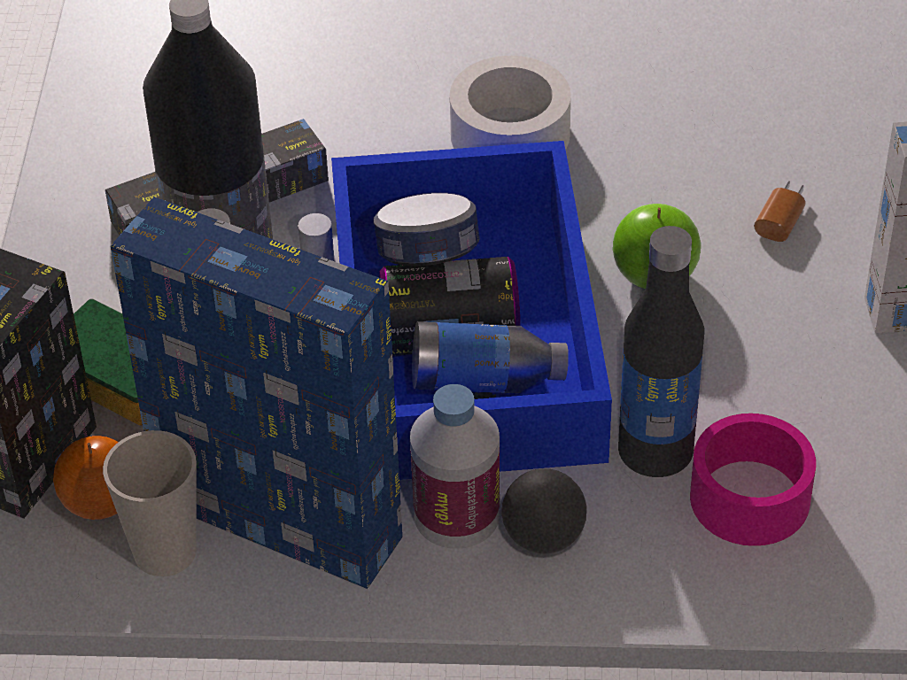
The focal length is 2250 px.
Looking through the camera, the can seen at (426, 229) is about 1.82 metres away.
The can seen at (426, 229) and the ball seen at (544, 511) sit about 0.27 metres from each other.
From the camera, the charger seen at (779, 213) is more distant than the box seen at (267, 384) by 0.36 metres.
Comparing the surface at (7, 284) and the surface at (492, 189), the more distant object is the surface at (492, 189).
